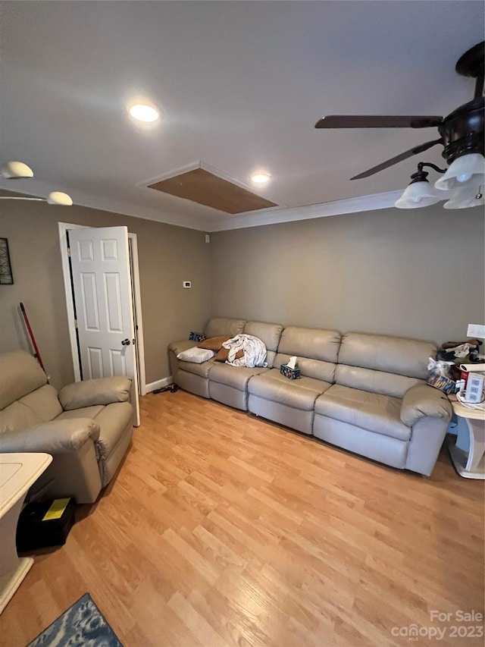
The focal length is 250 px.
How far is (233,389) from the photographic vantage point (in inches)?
120

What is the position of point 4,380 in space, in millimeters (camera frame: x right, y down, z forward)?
(-1718, 411, 1826)

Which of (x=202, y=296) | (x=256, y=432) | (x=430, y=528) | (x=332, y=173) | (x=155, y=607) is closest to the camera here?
(x=155, y=607)

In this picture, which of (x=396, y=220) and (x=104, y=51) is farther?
(x=396, y=220)

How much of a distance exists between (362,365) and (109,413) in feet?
8.24

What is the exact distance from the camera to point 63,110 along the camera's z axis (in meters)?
1.35

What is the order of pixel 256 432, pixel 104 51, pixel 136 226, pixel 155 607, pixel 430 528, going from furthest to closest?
pixel 136 226, pixel 256 432, pixel 430 528, pixel 155 607, pixel 104 51

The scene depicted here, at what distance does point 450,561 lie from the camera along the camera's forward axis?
4.79 feet

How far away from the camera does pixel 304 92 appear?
4.03 feet

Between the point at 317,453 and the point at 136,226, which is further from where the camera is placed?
the point at 136,226

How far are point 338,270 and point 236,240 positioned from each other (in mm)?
1666

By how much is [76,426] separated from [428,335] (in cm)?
318

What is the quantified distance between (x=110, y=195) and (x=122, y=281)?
0.99 metres

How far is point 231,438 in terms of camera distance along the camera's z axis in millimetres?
2572

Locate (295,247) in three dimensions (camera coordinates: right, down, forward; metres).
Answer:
(0.71, -1.02, 3.41)

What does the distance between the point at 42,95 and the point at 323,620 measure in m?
2.89

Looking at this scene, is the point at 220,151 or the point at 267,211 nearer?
the point at 220,151

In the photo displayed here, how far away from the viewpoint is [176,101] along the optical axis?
50.2 inches

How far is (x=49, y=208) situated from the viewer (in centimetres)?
252

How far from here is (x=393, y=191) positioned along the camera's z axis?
2578mm

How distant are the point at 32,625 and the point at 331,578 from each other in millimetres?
1481

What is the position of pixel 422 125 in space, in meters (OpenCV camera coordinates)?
(0.74, -0.81, 1.03)

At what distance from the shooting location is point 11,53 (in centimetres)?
101
